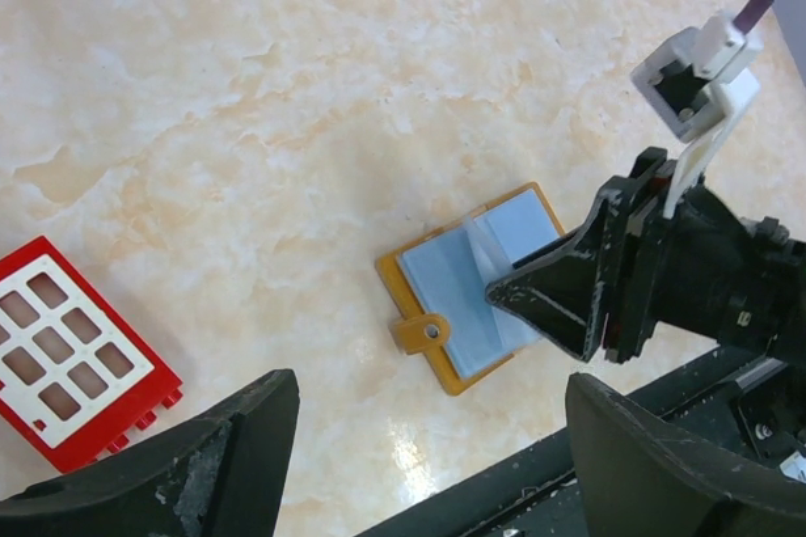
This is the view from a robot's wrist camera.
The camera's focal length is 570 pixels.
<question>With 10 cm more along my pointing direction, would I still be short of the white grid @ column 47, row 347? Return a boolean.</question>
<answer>false</answer>
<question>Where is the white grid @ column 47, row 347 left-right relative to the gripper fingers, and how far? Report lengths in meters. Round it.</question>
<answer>0.17 m to the left</answer>
